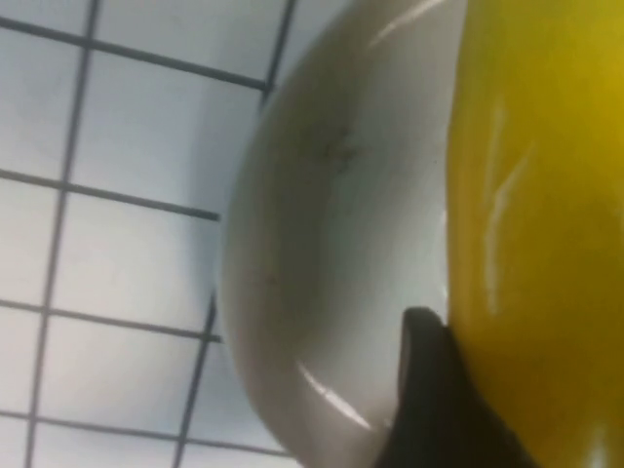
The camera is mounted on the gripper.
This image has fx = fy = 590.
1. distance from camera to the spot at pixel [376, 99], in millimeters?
163 mm
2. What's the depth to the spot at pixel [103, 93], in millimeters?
162 mm
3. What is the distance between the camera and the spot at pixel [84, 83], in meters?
0.161 m
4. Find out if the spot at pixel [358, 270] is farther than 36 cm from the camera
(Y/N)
N
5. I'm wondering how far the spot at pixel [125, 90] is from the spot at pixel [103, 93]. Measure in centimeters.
0.6 cm
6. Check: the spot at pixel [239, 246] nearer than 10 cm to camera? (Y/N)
N
